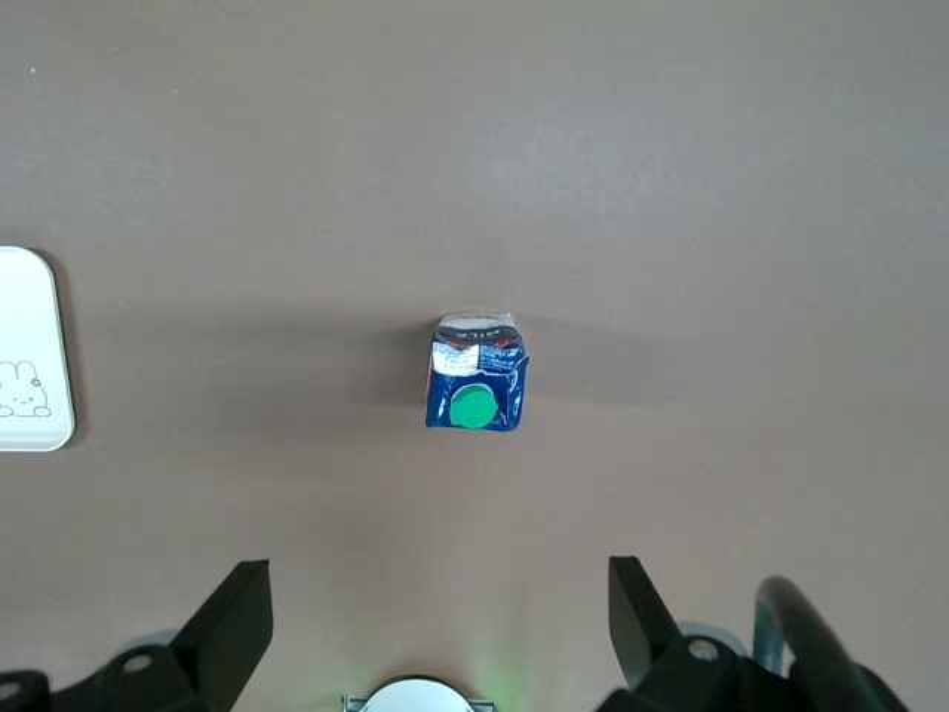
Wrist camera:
In the gripper frame, the vertical correction needed to align with the milk is 0.9 cm up.
The distance between the lens and the milk is 41.0 cm.
The sideways correction needed to align the end effector with the milk is 1.1 cm to the right.
